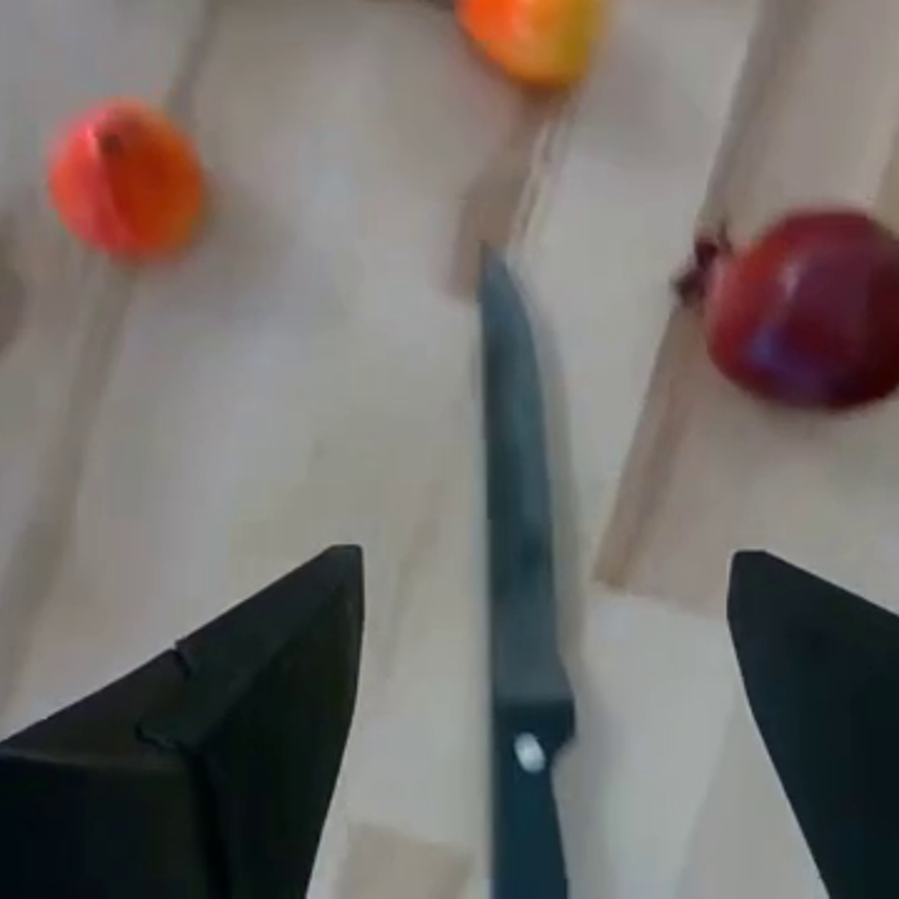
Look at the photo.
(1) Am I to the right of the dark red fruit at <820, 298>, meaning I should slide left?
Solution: No
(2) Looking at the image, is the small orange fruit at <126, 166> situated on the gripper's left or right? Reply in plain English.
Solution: Measured against the claw, the small orange fruit at <126, 166> lies left.
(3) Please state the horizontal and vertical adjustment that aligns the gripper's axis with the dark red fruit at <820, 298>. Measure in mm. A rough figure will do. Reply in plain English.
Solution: Aligning the claw with the dark red fruit at <820, 298> in the gripper's own frame takes 62 mm right and 29 mm up.
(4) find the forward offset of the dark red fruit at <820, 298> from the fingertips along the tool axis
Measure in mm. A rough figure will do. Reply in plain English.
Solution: The fingertips would draw level with the dark red fruit at <820, 298> after a forward move of 72 mm.
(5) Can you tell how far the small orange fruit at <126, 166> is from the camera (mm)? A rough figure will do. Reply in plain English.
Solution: From the viewpoint of this photo, the small orange fruit at <126, 166> is 165 mm away.
